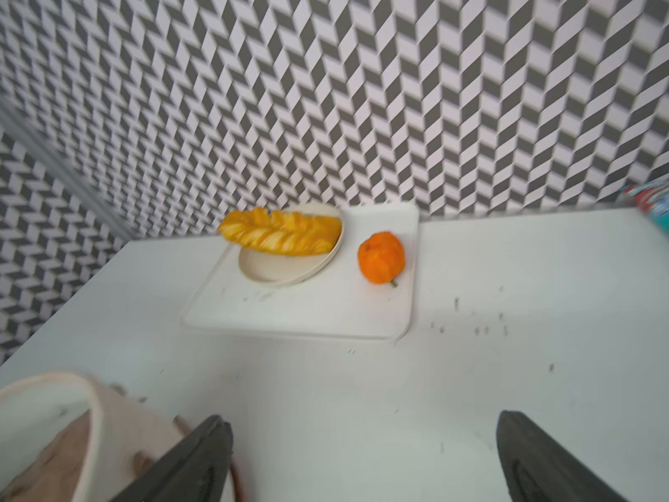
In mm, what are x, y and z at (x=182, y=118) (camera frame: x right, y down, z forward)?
(-257, -209, 484)

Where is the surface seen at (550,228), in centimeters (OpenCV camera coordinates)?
(31.0, -3.0, 39.9)

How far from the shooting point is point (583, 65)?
316 mm

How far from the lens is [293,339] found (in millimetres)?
374

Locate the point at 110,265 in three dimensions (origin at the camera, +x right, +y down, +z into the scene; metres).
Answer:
(-0.511, 0.032, 0.645)

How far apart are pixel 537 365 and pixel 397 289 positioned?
0.170 metres

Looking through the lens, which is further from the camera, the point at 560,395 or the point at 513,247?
the point at 513,247

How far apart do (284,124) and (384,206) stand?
206mm

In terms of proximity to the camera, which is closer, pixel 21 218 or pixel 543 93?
pixel 543 93

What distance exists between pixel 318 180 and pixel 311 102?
12.0 centimetres

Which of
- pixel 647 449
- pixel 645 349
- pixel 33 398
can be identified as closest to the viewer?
pixel 647 449

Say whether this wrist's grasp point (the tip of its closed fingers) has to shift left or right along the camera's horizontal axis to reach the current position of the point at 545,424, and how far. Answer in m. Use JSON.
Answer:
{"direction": "right", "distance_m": 0.185}

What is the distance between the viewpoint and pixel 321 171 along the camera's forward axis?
1.593ft

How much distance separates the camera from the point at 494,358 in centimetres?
29.8

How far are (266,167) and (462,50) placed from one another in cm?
33.1

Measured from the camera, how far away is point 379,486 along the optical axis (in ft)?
0.820

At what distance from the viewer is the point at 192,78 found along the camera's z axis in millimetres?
433

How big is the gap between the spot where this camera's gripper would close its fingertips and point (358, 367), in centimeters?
24.9

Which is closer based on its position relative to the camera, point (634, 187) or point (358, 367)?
point (358, 367)

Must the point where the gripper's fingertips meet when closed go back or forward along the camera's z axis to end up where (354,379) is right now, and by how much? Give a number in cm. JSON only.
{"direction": "forward", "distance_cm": 22.7}

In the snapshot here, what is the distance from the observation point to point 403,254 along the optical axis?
39.3 centimetres

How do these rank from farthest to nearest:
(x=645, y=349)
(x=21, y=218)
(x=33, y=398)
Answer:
1. (x=21, y=218)
2. (x=645, y=349)
3. (x=33, y=398)

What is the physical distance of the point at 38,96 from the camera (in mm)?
530

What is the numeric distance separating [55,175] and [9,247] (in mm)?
166

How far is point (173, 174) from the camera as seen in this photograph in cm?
57.8

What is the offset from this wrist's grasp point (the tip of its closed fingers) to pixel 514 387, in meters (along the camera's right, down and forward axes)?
(0.174, 0.074, 0.182)
